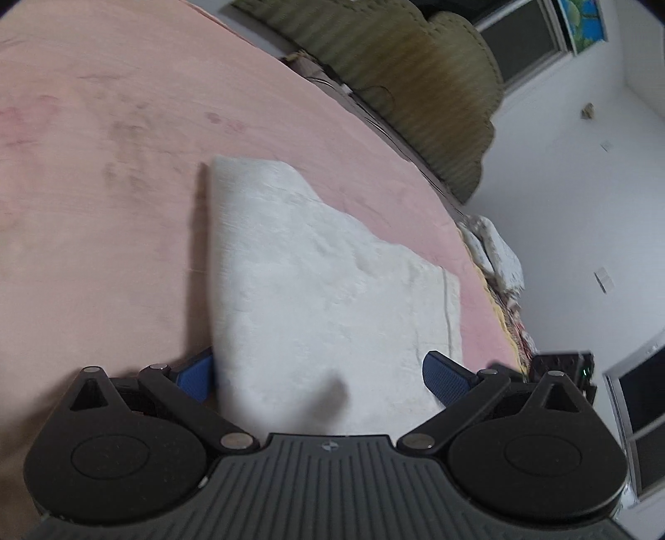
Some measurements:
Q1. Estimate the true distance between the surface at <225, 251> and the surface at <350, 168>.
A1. 0.33 m

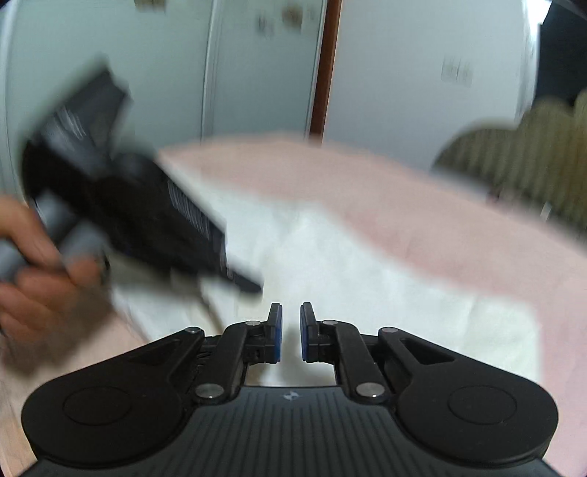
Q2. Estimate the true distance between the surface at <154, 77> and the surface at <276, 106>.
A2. 0.75 m

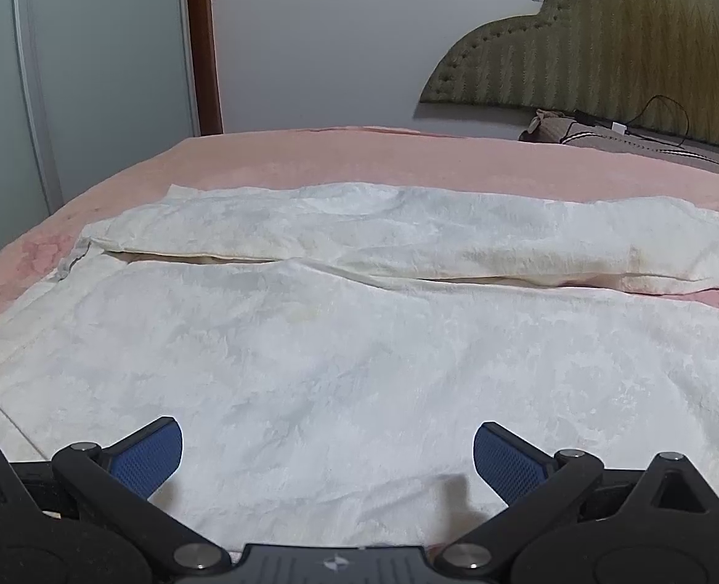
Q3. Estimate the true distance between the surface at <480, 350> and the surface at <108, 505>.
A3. 0.21 m

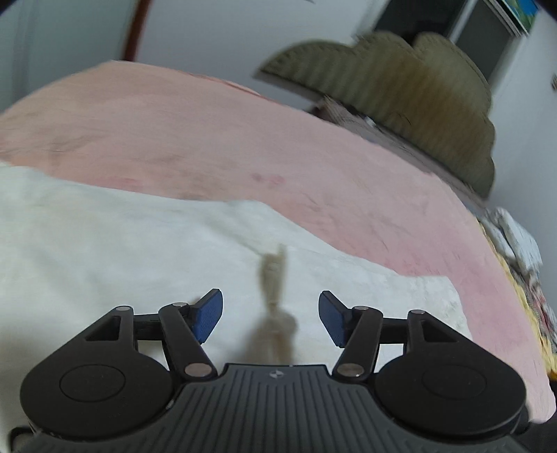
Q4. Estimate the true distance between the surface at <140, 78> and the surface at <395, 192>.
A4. 0.62 m

